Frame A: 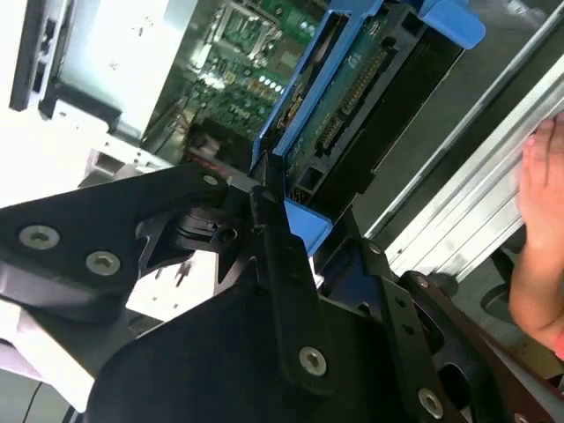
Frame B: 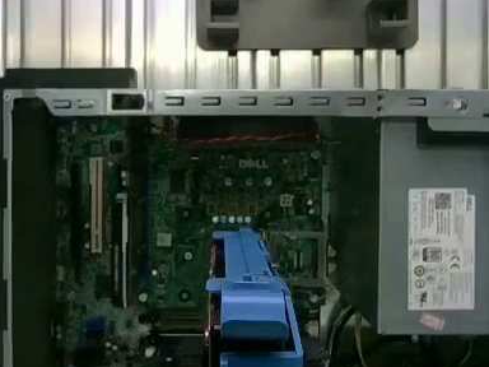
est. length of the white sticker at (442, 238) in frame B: 7.8cm
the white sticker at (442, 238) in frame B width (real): 4.3cm
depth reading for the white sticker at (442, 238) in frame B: 32.2cm
